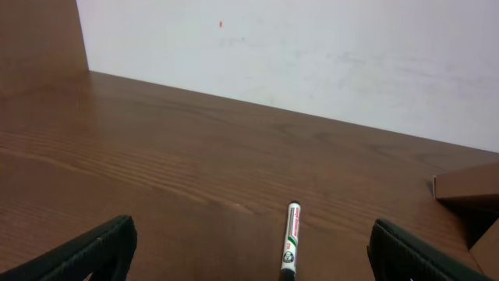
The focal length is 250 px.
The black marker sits 7.3 inches from the gripper's fingertips.
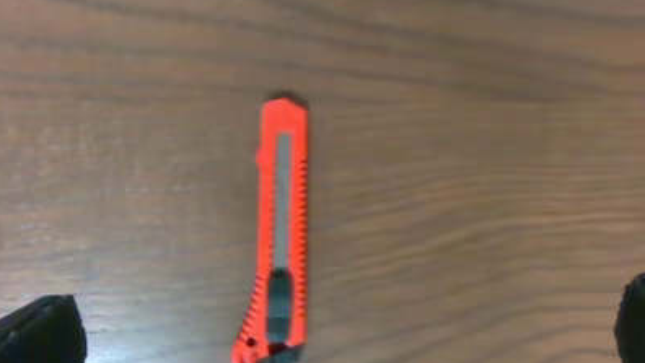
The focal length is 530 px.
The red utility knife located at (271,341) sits 7.8 inches from the gripper's fingertips.
